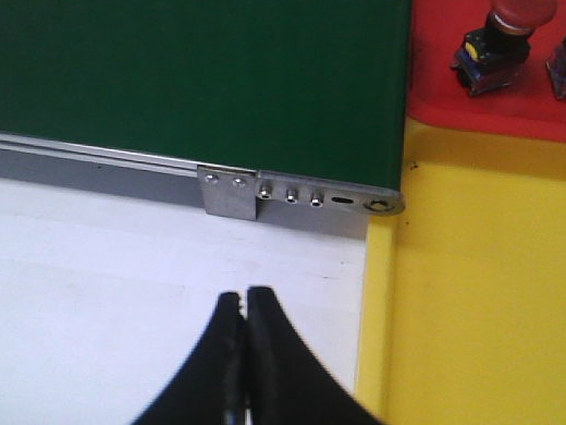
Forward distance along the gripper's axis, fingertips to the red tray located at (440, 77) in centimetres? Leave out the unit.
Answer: 29.1
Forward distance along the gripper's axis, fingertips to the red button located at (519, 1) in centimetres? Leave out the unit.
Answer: 23.5
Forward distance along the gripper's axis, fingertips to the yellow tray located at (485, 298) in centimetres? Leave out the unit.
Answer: 18.1
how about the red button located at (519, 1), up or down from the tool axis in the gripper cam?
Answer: up
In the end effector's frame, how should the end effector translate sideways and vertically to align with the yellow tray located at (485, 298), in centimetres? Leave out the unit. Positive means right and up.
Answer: (14.1, -10.4)
